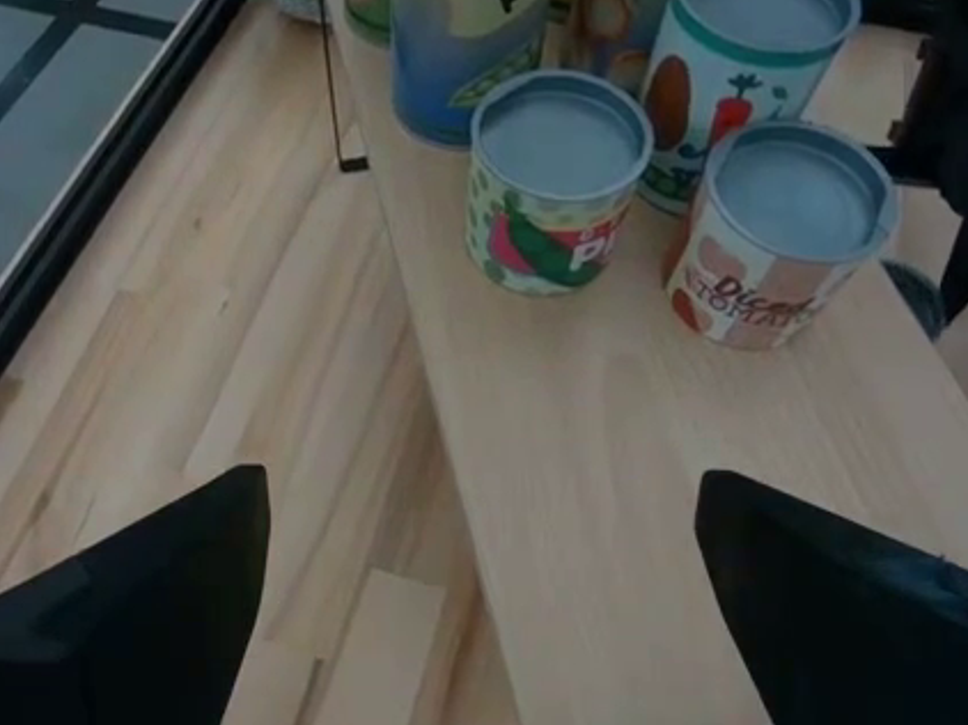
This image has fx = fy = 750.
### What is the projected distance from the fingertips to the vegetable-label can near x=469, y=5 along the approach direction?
Around 20 cm to go.

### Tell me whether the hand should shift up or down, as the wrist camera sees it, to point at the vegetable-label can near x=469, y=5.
Looks like up.

